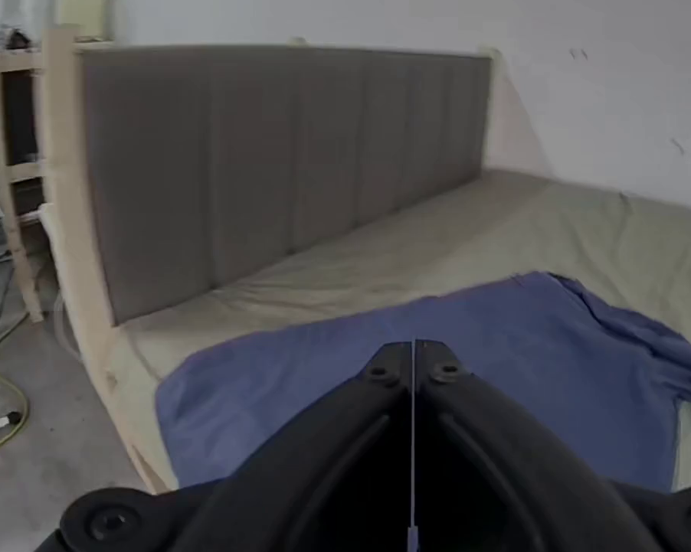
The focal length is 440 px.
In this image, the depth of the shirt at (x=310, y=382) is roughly 47.7 centimeters.
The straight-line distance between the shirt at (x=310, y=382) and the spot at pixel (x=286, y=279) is 24.9 centimeters.
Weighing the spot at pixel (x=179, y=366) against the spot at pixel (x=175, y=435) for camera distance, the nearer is the spot at pixel (x=175, y=435).
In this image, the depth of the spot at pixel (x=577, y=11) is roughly 95.0 centimeters.
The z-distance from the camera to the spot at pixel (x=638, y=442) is 36.5 centimeters.
